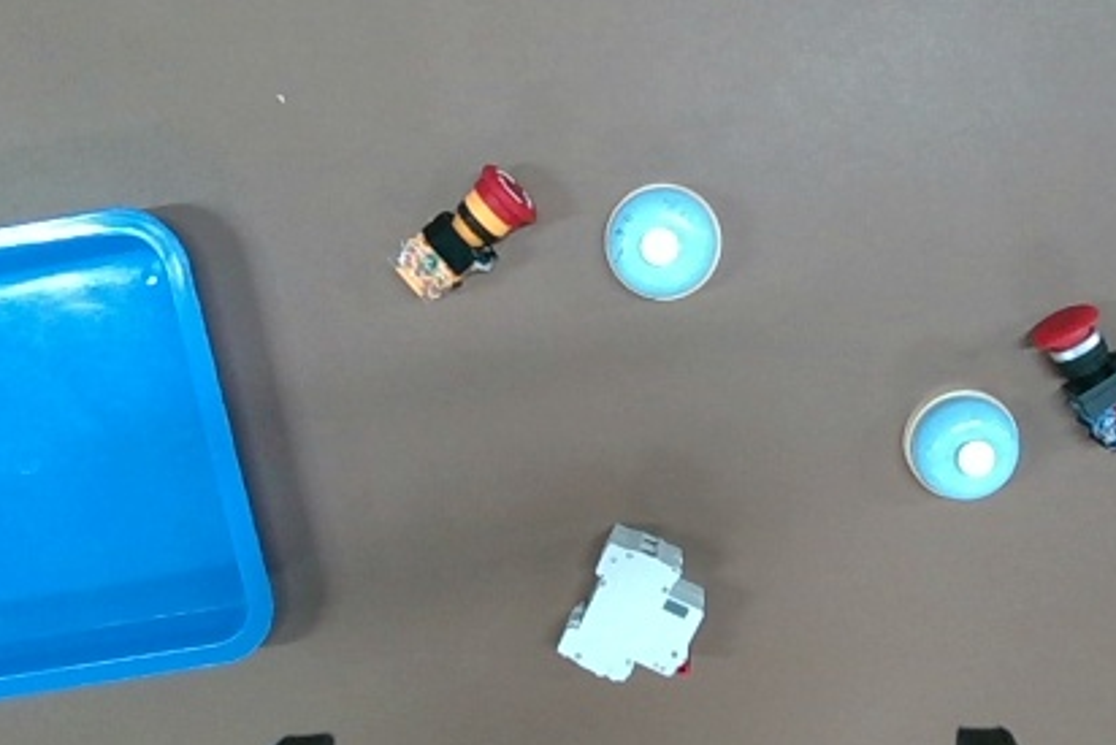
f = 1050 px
width (the white breaker) = 61mm
the white breaker at x=640, y=616 to the blue tray at x=50, y=535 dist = 356mm
